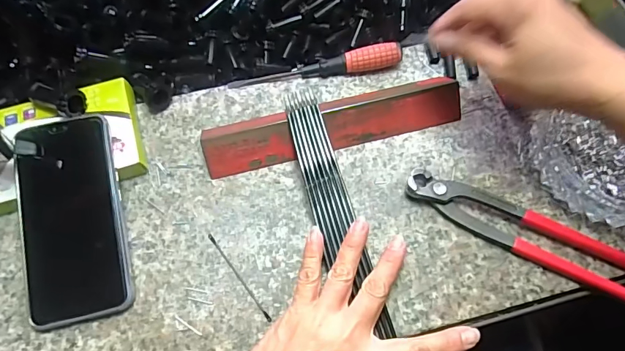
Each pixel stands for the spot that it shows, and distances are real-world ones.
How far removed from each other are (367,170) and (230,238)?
0.130 meters

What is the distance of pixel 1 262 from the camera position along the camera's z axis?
33.7 centimetres

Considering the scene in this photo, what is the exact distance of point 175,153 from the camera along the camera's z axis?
377mm

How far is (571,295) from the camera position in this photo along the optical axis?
1.084ft

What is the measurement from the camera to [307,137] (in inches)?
13.81

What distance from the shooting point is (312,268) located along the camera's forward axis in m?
0.312

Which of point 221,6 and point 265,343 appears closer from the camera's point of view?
point 265,343

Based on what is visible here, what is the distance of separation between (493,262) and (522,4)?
0.190 meters

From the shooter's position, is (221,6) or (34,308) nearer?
(34,308)

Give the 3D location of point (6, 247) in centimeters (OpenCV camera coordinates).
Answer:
(-24.7, 5.8, 34.2)

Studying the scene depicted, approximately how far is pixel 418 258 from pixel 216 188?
17.7 centimetres

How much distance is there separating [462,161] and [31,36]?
397 millimetres

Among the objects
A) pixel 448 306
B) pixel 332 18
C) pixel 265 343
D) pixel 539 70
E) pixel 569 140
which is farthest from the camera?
pixel 332 18

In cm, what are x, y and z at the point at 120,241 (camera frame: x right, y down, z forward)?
(-14.7, 5.1, 32.4)

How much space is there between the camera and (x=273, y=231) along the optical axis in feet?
1.138

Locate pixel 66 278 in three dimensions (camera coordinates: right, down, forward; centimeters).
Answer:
(-18.3, 7.7, 31.5)

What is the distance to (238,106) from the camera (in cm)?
39.7

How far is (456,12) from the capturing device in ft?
0.966

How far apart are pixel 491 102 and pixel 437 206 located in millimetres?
126

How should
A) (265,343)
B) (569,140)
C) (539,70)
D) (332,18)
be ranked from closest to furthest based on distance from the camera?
(539,70), (265,343), (569,140), (332,18)

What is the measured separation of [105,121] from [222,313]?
18.2cm

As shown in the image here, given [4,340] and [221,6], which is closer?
[4,340]

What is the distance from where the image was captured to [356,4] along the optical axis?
420 mm
